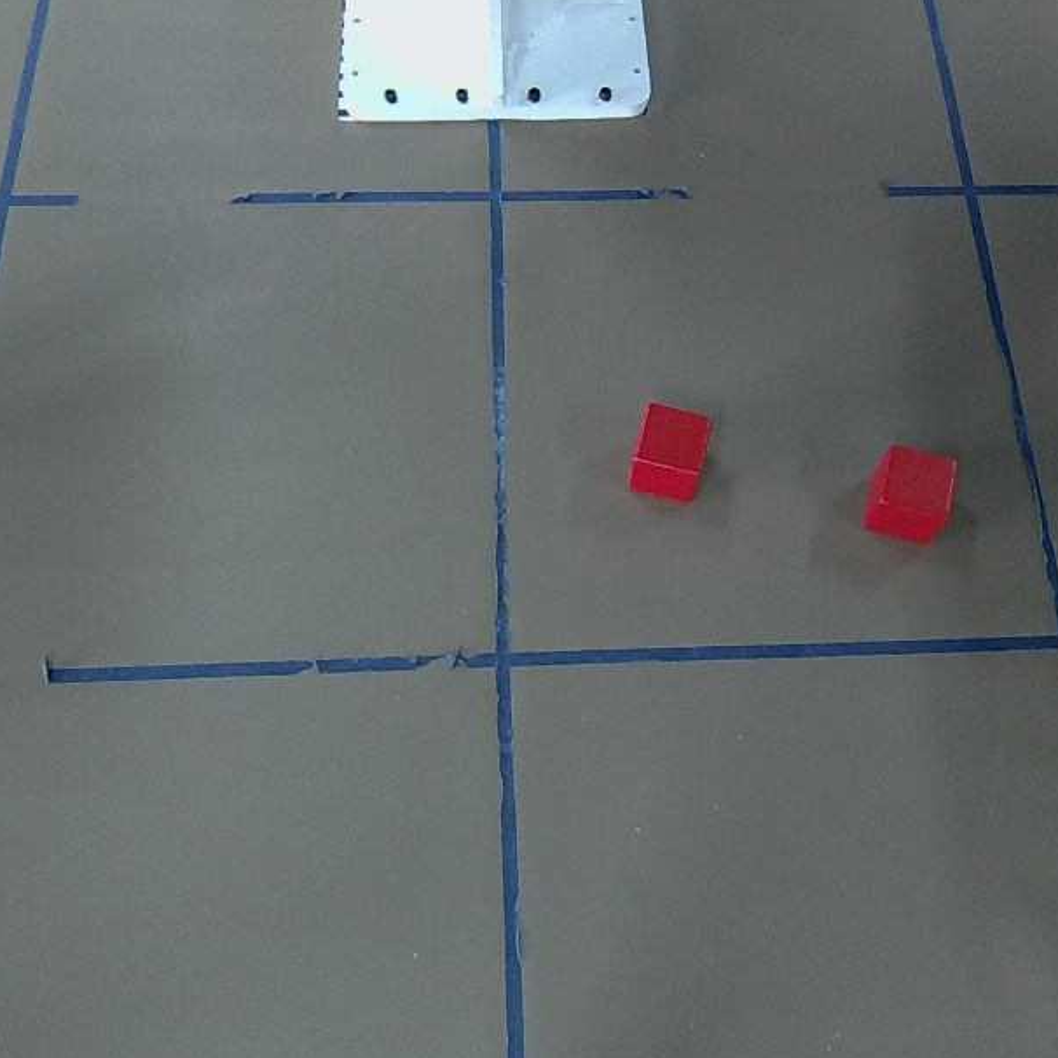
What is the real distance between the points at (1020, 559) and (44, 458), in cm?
71.7
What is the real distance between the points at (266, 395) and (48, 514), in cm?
17.6
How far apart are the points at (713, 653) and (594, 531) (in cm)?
12.4
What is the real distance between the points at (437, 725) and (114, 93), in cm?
61.7
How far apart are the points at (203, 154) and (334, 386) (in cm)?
25.6
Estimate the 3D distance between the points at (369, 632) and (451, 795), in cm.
12.8
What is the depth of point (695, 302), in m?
0.96
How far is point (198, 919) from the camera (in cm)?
75.9
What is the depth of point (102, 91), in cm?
101.9
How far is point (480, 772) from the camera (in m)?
0.80
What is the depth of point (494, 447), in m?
0.90
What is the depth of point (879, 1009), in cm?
75.1
